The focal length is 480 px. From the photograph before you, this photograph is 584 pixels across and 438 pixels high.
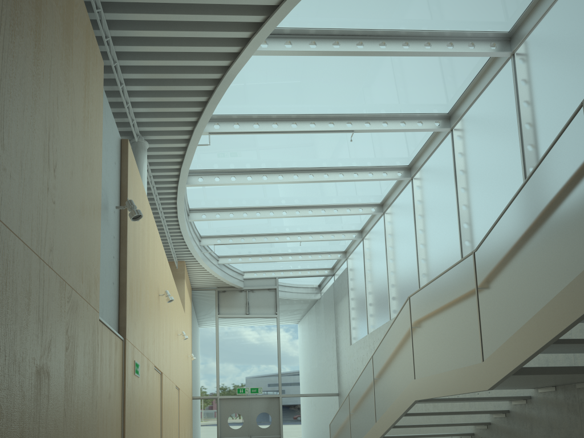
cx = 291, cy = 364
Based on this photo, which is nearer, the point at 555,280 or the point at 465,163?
the point at 555,280

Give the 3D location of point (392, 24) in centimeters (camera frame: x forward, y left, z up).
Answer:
(589, -122, 413)

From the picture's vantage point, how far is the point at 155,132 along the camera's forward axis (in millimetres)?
6880

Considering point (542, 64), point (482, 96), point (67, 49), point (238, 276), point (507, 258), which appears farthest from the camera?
point (238, 276)

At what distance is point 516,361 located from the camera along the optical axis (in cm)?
370

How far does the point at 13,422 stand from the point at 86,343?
1.26 meters

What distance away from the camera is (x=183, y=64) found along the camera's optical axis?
552cm

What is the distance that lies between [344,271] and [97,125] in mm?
11720

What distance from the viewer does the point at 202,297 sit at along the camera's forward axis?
1567cm

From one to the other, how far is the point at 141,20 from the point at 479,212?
504 cm

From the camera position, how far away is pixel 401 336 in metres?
6.09

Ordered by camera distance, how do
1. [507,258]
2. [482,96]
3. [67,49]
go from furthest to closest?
[482,96]
[507,258]
[67,49]

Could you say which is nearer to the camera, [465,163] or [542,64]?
[542,64]

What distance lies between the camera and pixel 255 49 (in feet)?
17.6

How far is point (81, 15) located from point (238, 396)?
12569 millimetres

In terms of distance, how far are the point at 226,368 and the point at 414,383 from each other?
10427mm

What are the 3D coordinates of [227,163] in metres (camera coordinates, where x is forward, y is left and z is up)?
(8.84, 1.18, 3.65)

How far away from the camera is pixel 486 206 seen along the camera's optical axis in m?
7.00

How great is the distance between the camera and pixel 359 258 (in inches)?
527

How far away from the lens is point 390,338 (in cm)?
650

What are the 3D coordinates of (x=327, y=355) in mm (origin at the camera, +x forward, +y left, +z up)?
(16003, -1158, 279)

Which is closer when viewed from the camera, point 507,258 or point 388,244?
point 507,258

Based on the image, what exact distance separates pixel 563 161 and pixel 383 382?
398 centimetres
